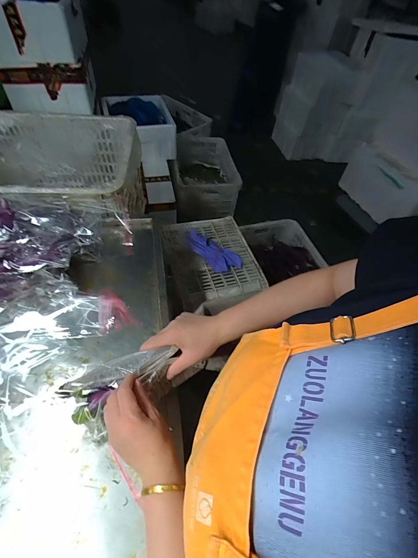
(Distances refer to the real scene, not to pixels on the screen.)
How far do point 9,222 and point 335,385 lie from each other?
2.134 feet

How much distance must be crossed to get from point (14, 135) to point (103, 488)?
1.309 metres

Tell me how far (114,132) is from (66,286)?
821mm

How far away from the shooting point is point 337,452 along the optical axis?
165 millimetres

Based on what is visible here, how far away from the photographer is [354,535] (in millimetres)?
144

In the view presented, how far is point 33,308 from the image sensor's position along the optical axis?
0.652 m

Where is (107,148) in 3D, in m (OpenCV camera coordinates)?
(-0.444, -0.571, 1.228)

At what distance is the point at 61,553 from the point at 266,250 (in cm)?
154.3

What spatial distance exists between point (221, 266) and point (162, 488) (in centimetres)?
80.2

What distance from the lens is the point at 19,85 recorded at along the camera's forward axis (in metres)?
1.922

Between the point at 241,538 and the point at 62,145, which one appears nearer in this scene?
the point at 241,538

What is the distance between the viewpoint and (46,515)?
42.9 centimetres

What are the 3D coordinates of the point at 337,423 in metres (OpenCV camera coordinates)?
(0.082, 0.093, 0.180)

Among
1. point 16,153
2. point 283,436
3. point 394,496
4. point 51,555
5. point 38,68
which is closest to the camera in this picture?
point 394,496

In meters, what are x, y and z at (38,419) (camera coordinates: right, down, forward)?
(-0.308, 0.254, 0.507)

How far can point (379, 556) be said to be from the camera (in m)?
0.133

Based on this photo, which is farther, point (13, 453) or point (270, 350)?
point (13, 453)

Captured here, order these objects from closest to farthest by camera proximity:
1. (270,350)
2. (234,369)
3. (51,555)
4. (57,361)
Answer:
(270,350), (234,369), (51,555), (57,361)

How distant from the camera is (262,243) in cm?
175.7

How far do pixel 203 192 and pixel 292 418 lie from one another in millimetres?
2206

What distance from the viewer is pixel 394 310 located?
214 millimetres

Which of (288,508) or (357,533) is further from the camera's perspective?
(288,508)

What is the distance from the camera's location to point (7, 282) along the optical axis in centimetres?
61.3
